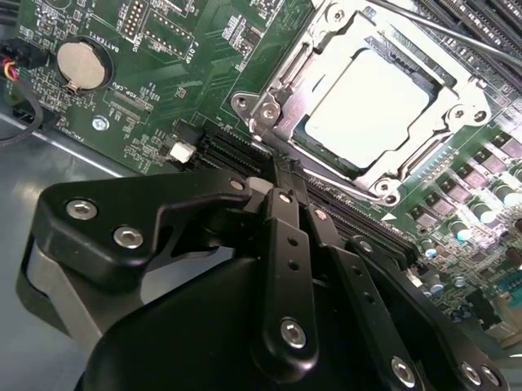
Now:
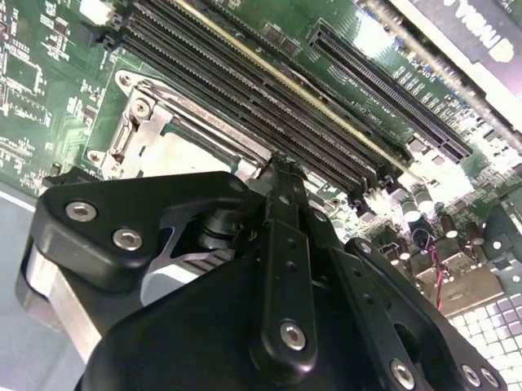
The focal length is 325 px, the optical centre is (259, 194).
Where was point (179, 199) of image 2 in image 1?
on the gripper
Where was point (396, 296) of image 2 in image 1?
on the gripper
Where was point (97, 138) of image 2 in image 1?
[252, 74]
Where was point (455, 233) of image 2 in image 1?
out of view
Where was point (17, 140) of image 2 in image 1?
[139, 88]
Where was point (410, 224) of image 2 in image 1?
out of view
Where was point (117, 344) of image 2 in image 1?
on the gripper
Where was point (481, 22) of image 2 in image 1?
out of view
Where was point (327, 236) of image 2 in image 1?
on the gripper
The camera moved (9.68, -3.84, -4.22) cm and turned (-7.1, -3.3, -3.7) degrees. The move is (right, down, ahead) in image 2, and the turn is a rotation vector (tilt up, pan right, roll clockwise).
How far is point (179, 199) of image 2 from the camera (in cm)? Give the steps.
Match in image 1: it moves with the camera, so can't triangulate
Depth ≈ 9.0 cm
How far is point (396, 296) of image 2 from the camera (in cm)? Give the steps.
Match in image 1: it moves with the camera, so can't triangulate
Depth ≈ 9.8 cm
